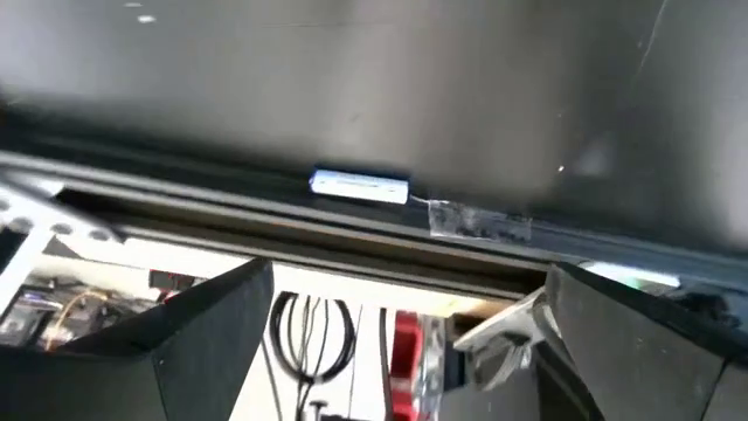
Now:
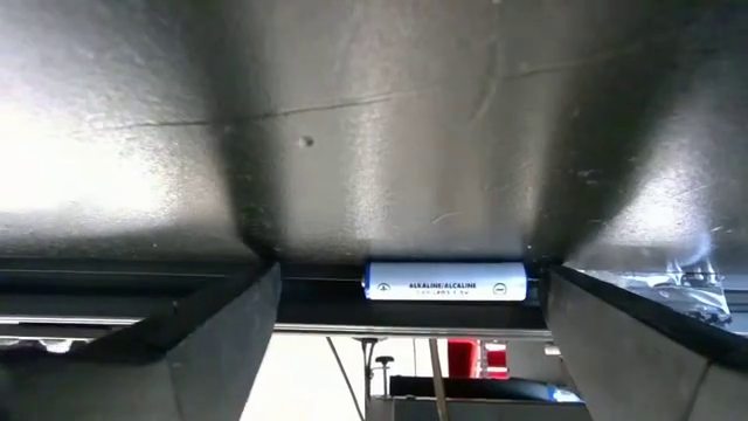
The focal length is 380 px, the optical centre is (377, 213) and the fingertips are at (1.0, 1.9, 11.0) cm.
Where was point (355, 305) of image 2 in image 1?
[304, 198]
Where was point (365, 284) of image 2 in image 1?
[311, 181]
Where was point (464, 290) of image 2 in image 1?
[370, 188]
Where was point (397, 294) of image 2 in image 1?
[330, 188]
